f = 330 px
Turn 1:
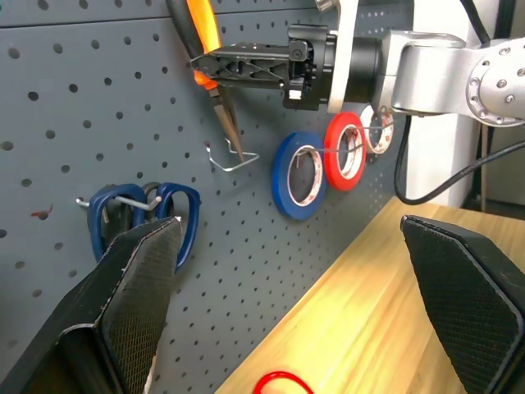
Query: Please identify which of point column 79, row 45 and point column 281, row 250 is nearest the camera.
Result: point column 79, row 45
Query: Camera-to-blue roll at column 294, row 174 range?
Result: 40.9cm
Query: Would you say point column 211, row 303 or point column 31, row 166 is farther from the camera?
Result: point column 211, row 303
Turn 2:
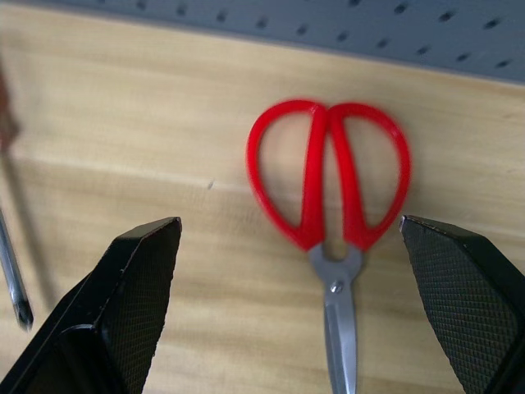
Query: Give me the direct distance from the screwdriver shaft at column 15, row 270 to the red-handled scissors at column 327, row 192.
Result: 15.9cm
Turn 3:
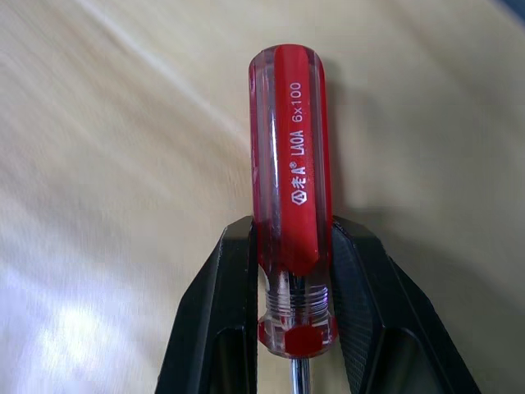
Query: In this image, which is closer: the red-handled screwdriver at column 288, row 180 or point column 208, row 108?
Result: the red-handled screwdriver at column 288, row 180
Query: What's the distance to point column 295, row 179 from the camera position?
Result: 8.8cm
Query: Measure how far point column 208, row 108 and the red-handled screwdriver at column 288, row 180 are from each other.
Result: 4.7cm
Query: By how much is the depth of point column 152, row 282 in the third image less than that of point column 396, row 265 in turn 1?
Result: 40.6cm
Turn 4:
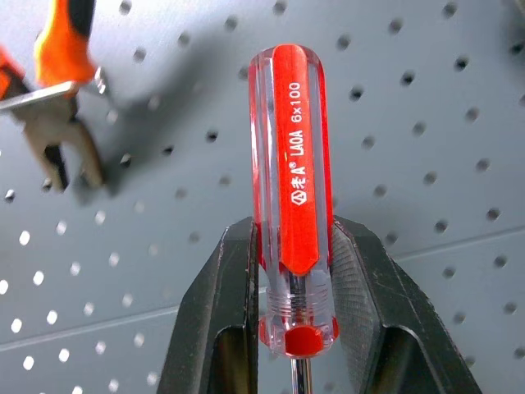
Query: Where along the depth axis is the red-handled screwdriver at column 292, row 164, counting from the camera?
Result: 9.0cm
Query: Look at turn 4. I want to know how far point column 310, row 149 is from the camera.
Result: 8.9cm
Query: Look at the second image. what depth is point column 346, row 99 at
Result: 19.3cm
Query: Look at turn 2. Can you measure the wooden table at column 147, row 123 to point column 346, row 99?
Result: 11.6cm
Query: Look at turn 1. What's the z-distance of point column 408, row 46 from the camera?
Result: 21.4cm
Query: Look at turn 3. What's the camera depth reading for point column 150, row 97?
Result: 11.6cm
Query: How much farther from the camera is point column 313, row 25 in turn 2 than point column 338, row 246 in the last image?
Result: 10.3cm
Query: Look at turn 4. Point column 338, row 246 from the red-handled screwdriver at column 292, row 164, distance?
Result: 2.6cm
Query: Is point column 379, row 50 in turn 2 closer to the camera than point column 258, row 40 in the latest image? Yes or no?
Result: no
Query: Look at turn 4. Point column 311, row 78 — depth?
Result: 9.0cm
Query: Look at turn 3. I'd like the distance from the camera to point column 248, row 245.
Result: 8.0cm
